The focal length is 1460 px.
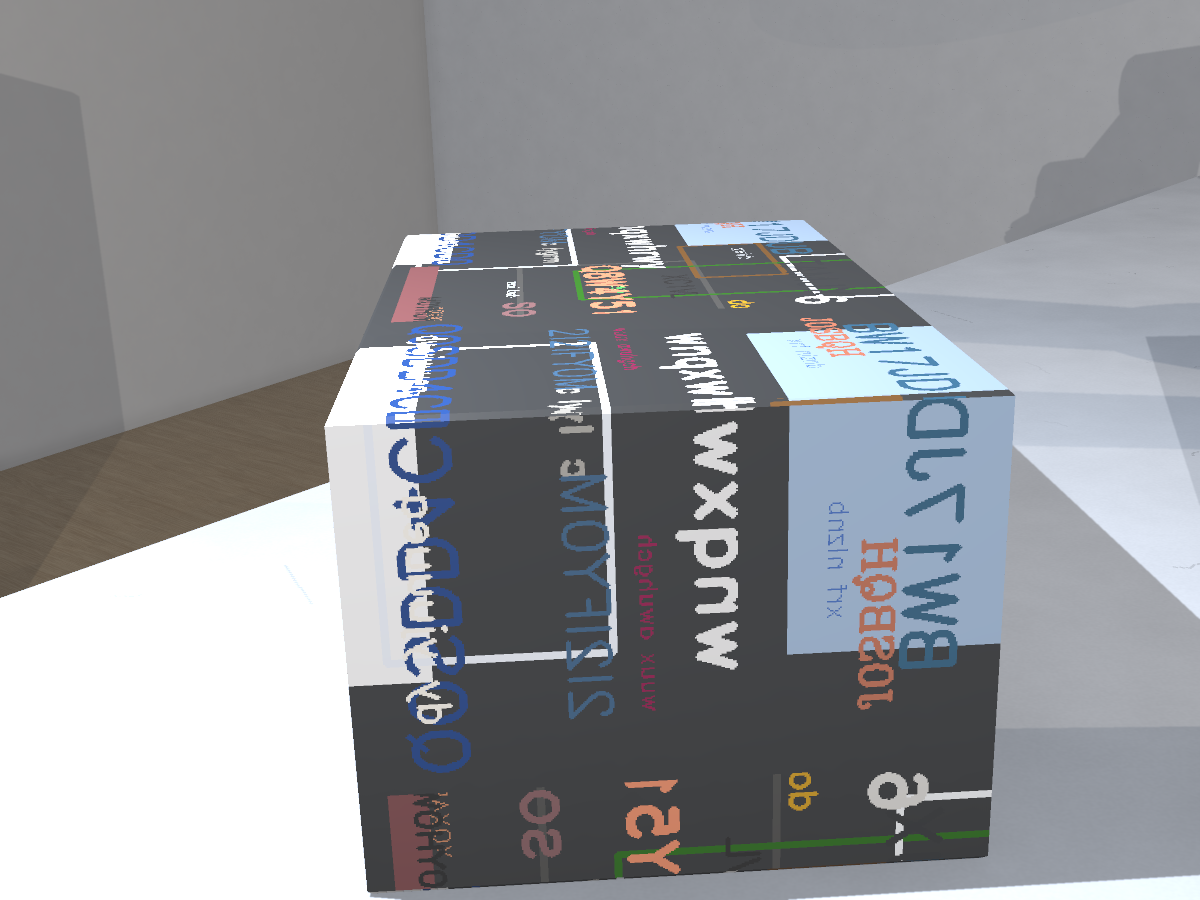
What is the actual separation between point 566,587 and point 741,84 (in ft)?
12.116

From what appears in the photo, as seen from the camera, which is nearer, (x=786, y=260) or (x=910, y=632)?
(x=910, y=632)

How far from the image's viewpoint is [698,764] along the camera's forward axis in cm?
21.4

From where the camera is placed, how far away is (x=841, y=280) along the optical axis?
273 mm

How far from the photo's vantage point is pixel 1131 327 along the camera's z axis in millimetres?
542

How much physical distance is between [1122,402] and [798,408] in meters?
0.286

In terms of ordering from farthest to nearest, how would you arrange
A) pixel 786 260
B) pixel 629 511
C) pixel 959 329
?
pixel 959 329 > pixel 786 260 > pixel 629 511

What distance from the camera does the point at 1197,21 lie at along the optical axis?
3.108 meters

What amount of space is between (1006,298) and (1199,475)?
223 mm

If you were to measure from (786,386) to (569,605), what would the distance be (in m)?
0.043

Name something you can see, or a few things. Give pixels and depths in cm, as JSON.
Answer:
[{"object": "box", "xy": [664, 561], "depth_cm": 20.3}]

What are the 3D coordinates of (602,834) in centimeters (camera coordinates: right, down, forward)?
(0.0, 5.7, 21.6)

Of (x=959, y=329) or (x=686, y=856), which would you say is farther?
(x=959, y=329)

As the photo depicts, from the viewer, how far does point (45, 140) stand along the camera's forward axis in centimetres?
329.6

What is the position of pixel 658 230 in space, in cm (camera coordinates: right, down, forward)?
(1.3, -5.0, 33.3)

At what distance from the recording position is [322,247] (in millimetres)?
4065

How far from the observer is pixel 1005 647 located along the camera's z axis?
11.44 inches

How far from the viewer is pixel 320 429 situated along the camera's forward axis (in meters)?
3.564
